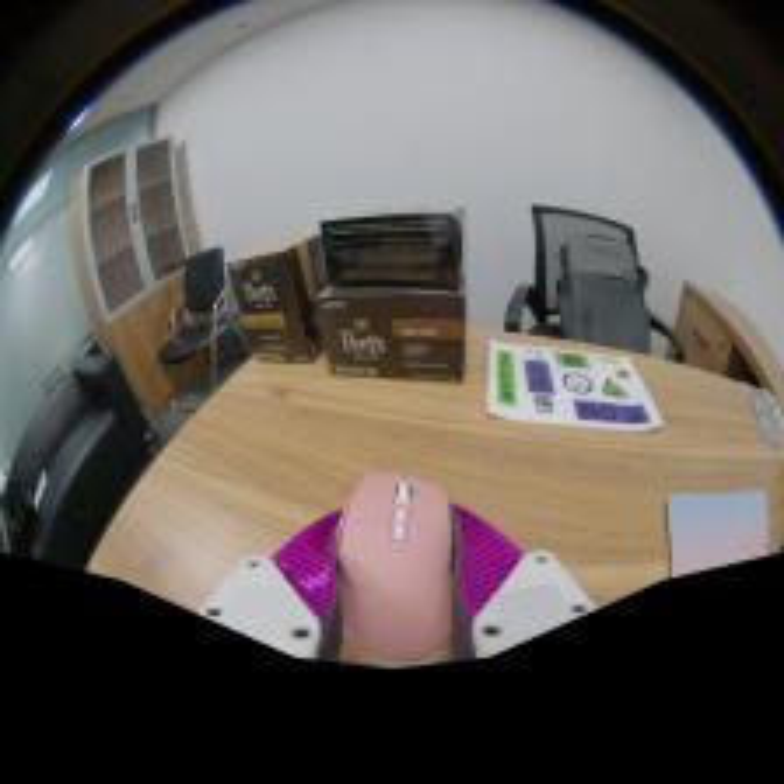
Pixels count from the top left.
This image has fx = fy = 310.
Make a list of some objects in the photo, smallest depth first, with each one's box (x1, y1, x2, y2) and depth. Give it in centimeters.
sticker sheet: [486, 340, 662, 430], 30.8 cm
brown coffee box: [315, 287, 466, 382], 30.8 cm
brown coffee box: [228, 238, 326, 364], 32.2 cm
black backpack: [556, 234, 651, 354], 74.7 cm
black office chair: [504, 206, 686, 364], 84.9 cm
black office chair: [158, 248, 228, 410], 160.2 cm

